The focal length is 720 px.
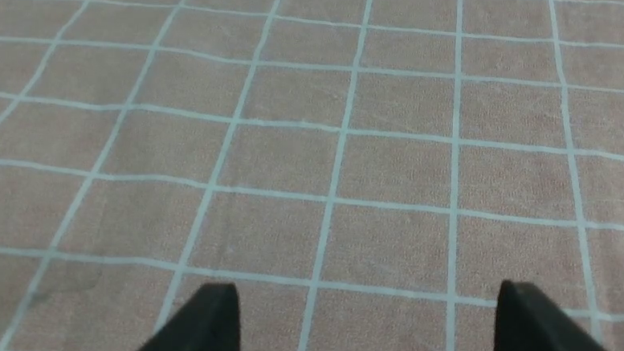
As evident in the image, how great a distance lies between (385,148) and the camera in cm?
30.6

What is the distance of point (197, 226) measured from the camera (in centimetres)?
27.7

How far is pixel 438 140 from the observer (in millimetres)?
309

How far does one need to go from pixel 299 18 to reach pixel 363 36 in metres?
0.04

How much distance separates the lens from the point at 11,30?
0.36 metres

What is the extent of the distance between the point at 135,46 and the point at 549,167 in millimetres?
202

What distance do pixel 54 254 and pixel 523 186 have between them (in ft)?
0.59

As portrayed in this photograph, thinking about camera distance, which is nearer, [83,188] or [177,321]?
[177,321]

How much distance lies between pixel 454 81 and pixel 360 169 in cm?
7.4

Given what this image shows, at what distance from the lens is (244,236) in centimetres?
27.4

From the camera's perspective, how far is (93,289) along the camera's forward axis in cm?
25.8

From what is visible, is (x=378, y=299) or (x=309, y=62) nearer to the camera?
(x=378, y=299)

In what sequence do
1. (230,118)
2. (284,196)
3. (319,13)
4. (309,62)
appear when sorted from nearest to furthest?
(284,196) < (230,118) < (309,62) < (319,13)

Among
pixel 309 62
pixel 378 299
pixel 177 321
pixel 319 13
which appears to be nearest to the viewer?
pixel 177 321

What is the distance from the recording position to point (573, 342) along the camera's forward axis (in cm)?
9.7

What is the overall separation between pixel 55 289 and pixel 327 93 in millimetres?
143

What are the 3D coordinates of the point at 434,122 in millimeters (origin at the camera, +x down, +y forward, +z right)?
(-23, 317, 54)

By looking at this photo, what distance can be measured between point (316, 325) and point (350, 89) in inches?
4.94

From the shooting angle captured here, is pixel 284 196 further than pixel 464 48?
No

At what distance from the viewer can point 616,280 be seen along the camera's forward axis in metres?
0.26

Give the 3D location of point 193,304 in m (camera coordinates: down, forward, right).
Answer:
(0.018, 0.105, -0.017)

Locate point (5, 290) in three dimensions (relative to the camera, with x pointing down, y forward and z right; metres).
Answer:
(0.039, 0.258, -0.105)

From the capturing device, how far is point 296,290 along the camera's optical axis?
0.26 meters
